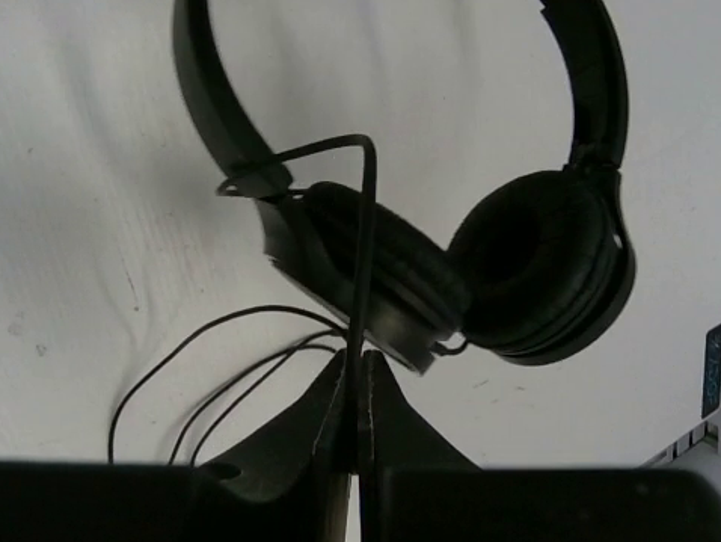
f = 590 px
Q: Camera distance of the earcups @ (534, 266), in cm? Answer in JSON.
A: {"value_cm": 19.5}
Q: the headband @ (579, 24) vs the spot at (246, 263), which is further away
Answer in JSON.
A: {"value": "spot at (246, 263)"}
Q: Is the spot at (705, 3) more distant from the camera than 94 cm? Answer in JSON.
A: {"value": false}
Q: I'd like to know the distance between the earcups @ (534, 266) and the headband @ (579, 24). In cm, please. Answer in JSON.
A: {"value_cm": 10.1}
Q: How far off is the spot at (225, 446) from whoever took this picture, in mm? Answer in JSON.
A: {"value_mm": 355}
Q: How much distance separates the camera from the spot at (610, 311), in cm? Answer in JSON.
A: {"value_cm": 19.1}
